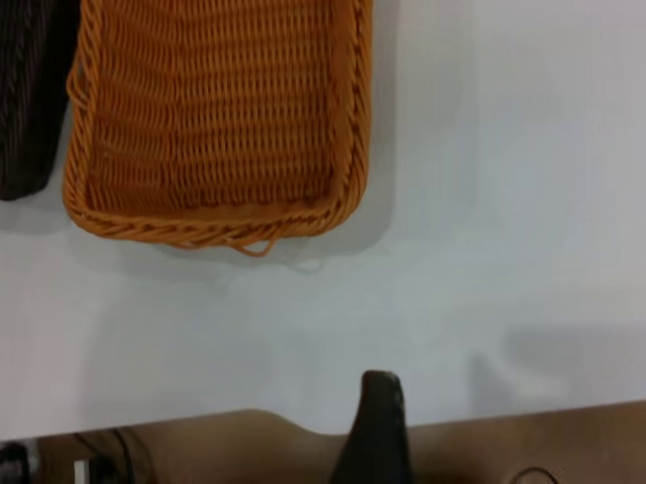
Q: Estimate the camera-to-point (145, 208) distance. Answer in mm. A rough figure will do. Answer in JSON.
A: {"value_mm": 436}
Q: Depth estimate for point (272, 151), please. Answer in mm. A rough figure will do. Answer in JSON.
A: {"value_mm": 445}
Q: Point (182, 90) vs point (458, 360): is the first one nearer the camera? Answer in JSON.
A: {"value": false}
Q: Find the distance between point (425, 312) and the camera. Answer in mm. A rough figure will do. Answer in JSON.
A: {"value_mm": 415}
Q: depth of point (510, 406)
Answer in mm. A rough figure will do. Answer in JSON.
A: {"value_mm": 398}
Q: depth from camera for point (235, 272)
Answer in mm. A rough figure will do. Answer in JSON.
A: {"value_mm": 449}
